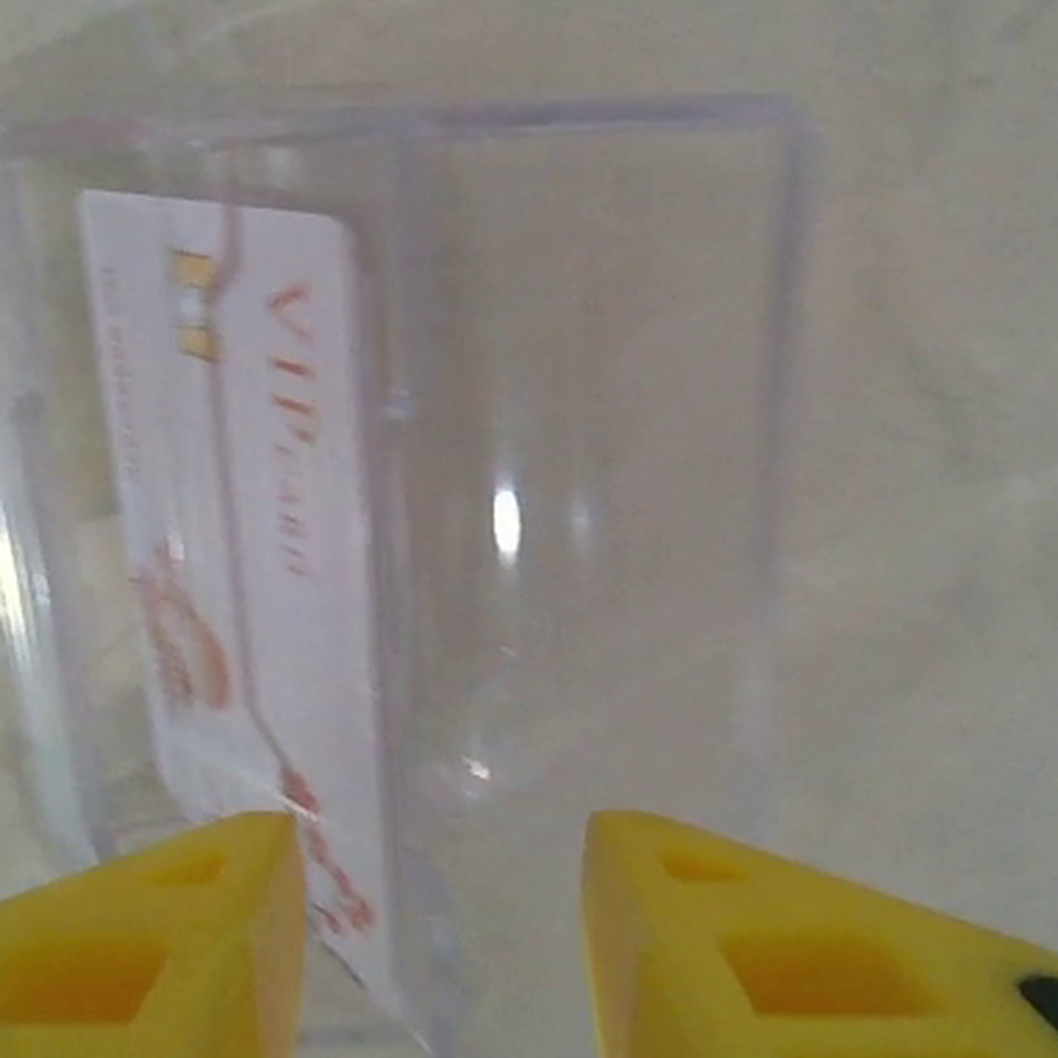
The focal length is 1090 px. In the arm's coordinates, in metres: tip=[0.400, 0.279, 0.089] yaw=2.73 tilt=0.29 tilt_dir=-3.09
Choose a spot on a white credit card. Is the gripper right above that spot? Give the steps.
White credit card: at (245, 540)
Where the gripper would land: (390, 743)
Error right in the picture ~ -0.012 m
Error up in the picture ~ 0.017 m
Picture right, in the arm's axes = (cos(yaw), sin(yaw)) = (cos(2.73), sin(2.73)) = (-0.916, 0.400)
Picture up, in the arm's axes = (-sin(yaw), cos(yaw)) = (-0.400, -0.916)
Move = error right * picture right + error up * picture up = -0.012 * (-0.916, 0.400) + 0.017 * (-0.400, -0.916) = (0.004, -0.020) m
New position = tip + move = (0.400, 0.279) + (0.004, -0.020) = (0.404, 0.259) m
Length of the move = sqrt(0.004**2 + (-0.020)**2) = 0.02040 m
Lined up (within 0.02 m)? 0.02040 >= 0.02, so no
